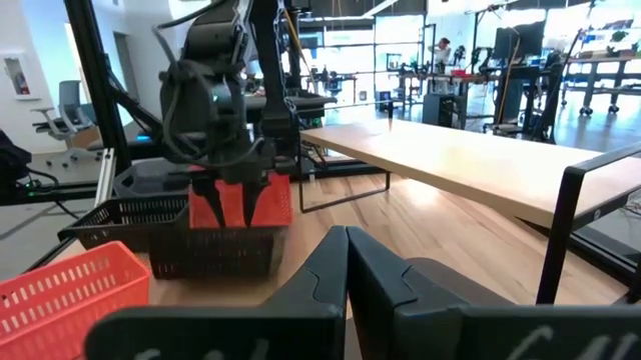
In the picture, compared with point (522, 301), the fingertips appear higher.
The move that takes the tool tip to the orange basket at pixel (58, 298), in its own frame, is 30.2 cm to the left, 19.3 cm down and 19.4 cm forward.
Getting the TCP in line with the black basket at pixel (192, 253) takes 17.1 cm to the left and 17.5 cm down.
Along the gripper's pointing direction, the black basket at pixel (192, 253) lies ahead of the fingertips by 25.6 cm.
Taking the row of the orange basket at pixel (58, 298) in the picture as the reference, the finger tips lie above it.
